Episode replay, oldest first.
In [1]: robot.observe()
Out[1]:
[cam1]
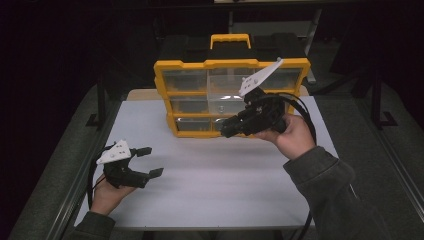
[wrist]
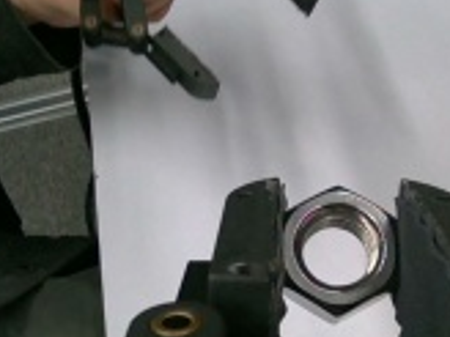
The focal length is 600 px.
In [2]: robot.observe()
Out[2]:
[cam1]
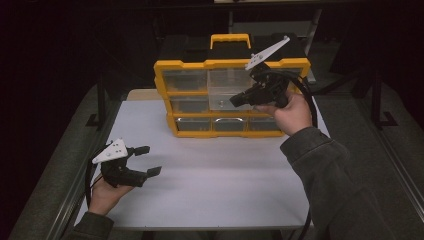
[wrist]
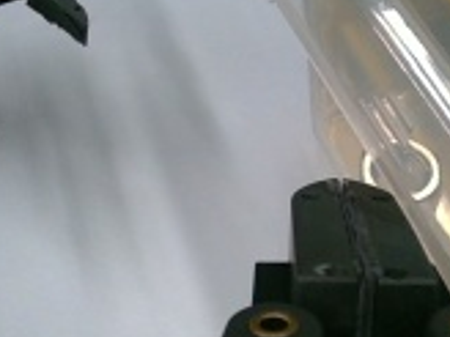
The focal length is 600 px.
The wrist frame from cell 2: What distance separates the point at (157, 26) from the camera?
From where the picture was taken, the point at (157, 26) is about 20.1 inches away.
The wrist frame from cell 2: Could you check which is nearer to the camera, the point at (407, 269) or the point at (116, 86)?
Comparing the point at (407, 269) with the point at (116, 86), the nearer to the camera is the point at (407, 269).
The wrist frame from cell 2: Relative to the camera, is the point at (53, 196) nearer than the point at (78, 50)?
yes
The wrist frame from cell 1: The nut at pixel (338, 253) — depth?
In camera coordinates, the nut at pixel (338, 253) has a depth of 14.4 inches.
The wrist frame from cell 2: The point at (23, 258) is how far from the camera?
Measured from the camera, the point at (23, 258) is 16.1 inches away.
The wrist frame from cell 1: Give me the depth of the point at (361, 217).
From the look of it, the point at (361, 217) is 4.3 inches from the camera.
